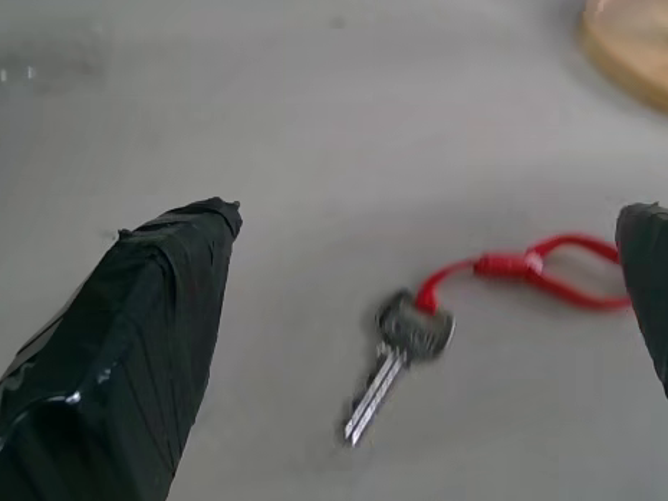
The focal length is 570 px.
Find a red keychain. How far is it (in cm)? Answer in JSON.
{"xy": [504, 266], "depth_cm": 19.5}
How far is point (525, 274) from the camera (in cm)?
19.6
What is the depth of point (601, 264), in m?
0.203
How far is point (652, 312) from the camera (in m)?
0.087
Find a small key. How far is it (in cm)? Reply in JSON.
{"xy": [414, 336], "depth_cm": 17.7}
